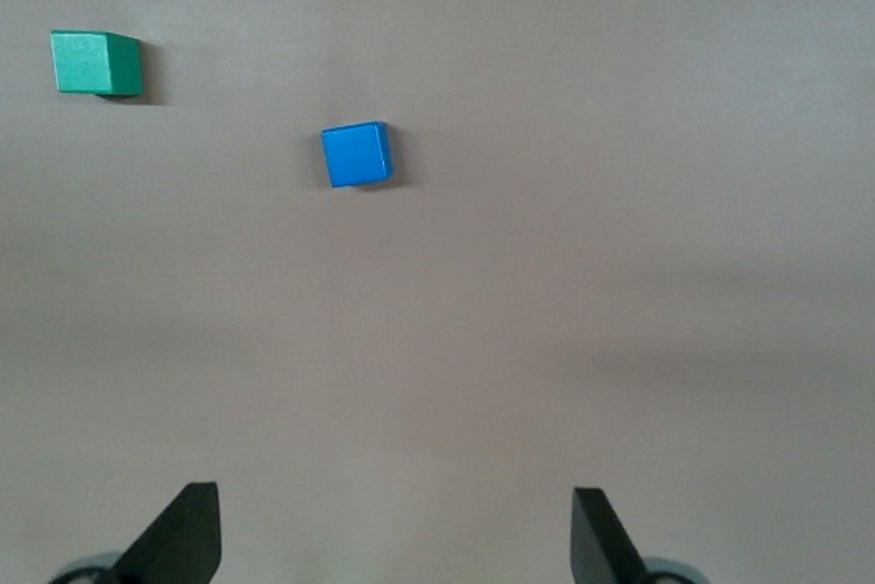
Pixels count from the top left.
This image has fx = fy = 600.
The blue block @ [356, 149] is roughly five centimetres across.
